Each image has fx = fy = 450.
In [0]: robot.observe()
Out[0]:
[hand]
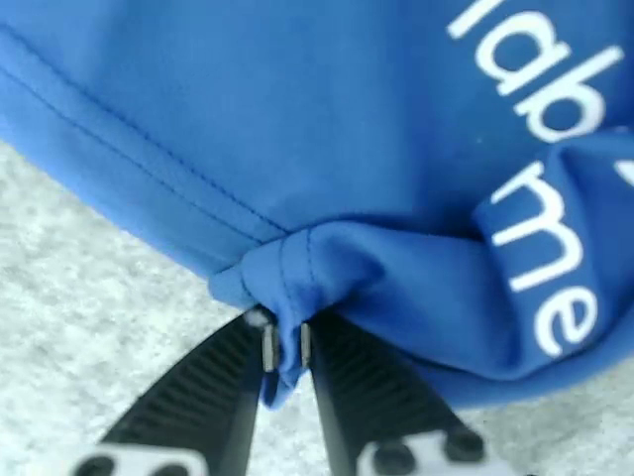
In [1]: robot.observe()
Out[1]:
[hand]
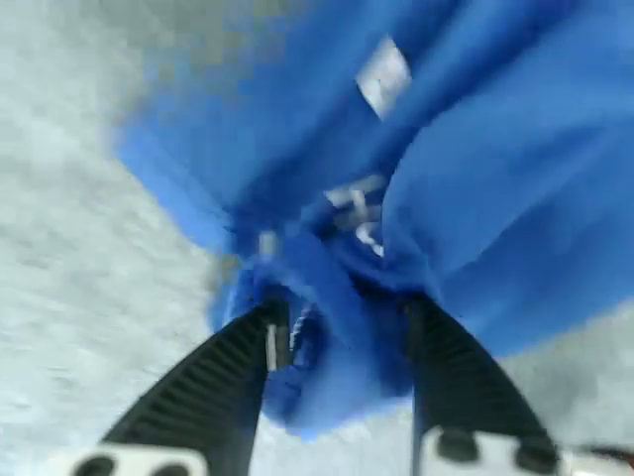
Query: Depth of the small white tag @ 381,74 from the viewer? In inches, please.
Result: Close to 4.8 inches.
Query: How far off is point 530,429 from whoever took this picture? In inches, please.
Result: I'd say 3.1 inches.
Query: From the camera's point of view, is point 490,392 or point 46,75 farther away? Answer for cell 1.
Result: It would be point 46,75.
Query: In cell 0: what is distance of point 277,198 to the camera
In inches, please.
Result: 4.9 inches, roughly.
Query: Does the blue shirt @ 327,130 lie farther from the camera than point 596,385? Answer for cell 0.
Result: No.
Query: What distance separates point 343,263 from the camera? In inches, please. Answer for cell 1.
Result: Approximately 5.2 inches.
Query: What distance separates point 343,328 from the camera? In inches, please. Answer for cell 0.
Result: 4.7 inches.
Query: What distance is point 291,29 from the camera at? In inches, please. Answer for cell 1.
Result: That's 4.7 inches.
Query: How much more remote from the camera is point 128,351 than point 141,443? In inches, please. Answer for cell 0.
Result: Estimated 2.3 inches.
